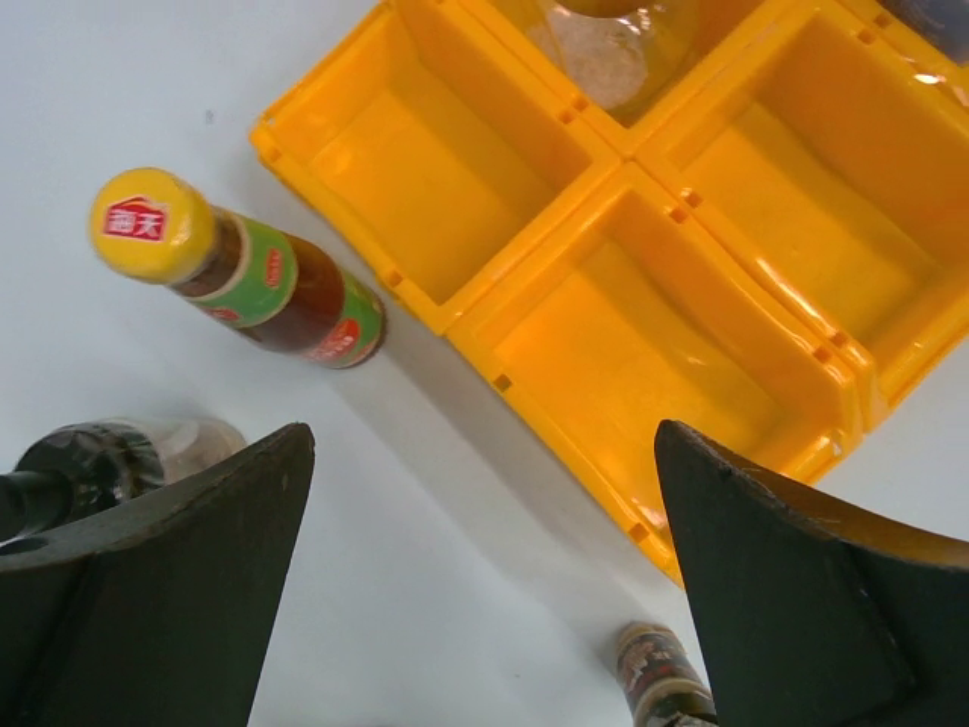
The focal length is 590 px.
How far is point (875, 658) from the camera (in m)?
0.07
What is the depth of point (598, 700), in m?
0.33
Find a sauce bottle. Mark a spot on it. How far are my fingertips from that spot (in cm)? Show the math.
Where the fingertips would meet: at (482, 438), depth ≈ 14.9 cm
Sauce bottle: at (247, 273), depth ≈ 20.2 cm
Forward = object depth − fingertip depth = 20.2 − 14.9 = 5.3 cm
Right of the fingertips ≈ -8.1 cm
Down from the fingertips ≈ -5.0 cm
Distance = √(forward² + right² + down²) = √(5.3² + (-8.1)² + (-5.0)²) = 10.9 cm
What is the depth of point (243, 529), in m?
0.11
